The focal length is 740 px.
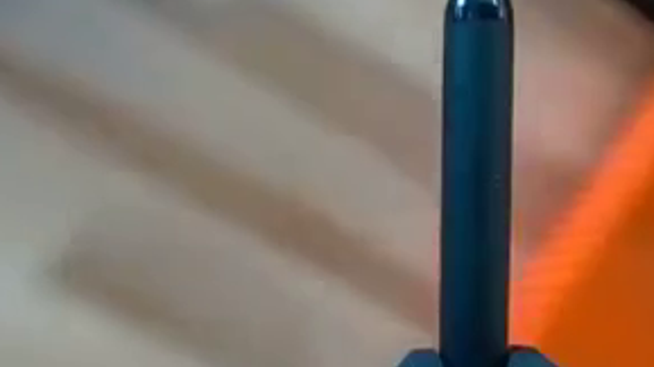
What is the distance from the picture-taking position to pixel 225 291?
238 mm

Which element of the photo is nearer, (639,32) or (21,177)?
(21,177)

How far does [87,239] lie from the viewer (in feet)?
0.762

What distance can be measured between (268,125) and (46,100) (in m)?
0.066

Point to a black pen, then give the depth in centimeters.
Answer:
(474, 186), 9.5 centimeters

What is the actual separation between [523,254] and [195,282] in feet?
0.373

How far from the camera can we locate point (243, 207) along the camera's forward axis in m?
0.241

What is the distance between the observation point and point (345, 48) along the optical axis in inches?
9.86

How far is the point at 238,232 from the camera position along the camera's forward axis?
240 millimetres

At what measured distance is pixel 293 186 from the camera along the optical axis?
0.244 metres

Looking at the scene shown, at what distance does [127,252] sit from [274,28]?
0.280 feet

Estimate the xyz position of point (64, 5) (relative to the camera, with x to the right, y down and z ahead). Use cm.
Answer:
(-7.8, -5.3, 23.6)

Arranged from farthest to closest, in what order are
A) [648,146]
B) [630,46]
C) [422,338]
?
[630,46] > [422,338] > [648,146]

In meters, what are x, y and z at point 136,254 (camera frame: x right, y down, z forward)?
(-0.058, 0.023, 0.234)

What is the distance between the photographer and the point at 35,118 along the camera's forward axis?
232mm

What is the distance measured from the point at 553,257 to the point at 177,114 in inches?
5.23

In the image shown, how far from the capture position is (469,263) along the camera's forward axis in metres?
0.095

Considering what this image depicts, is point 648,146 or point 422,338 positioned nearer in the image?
point 648,146
